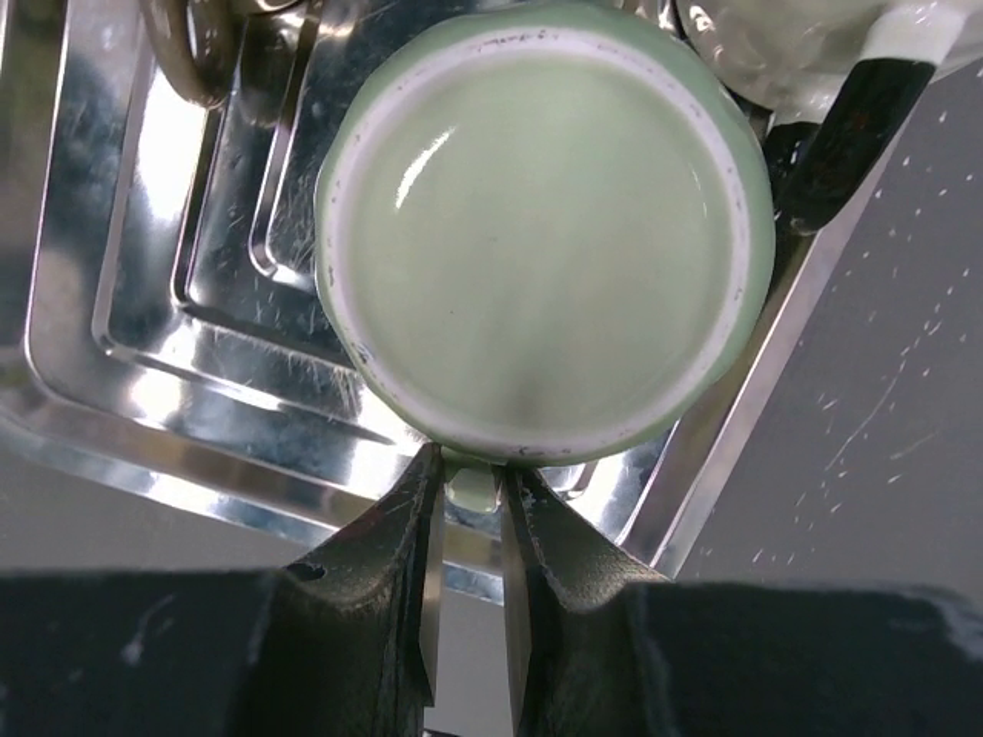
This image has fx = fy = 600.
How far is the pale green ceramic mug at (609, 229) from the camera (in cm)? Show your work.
Physical span: about 7.5 cm
Opposite edges: (314, 252), (769, 217)
Span in the image = sqrt((769 - 314)^2 + (252 - 217)^2) = 456 px
Depth = focal length * physical span / span in the image = 600 * 7.5 / 456 = 9.9 cm
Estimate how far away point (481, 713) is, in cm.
24.6
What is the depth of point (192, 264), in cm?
19.3
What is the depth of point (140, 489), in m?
0.206
